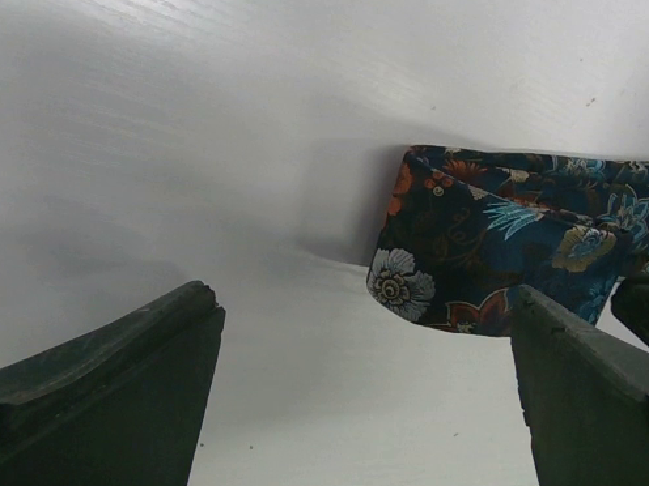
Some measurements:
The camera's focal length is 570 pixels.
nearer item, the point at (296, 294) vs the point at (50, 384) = the point at (50, 384)
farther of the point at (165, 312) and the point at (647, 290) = the point at (647, 290)
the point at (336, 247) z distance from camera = 19 centimetres
